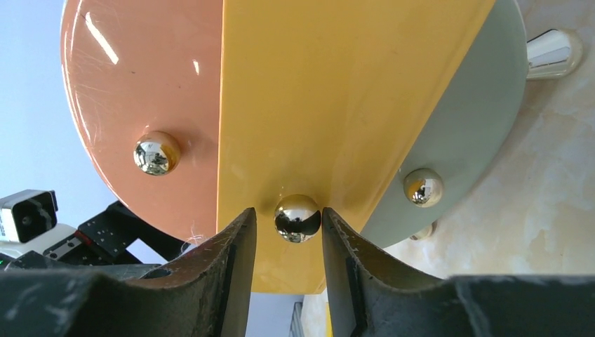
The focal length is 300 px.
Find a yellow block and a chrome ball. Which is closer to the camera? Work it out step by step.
Yellow block: at (339, 66), depth: about 9.9 cm
Chrome ball: at (298, 215), depth: about 13.5 cm
Comparison: 9.9 < 13.5
Answer: yellow block
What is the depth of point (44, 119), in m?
0.58
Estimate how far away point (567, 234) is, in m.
0.15
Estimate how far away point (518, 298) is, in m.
0.03
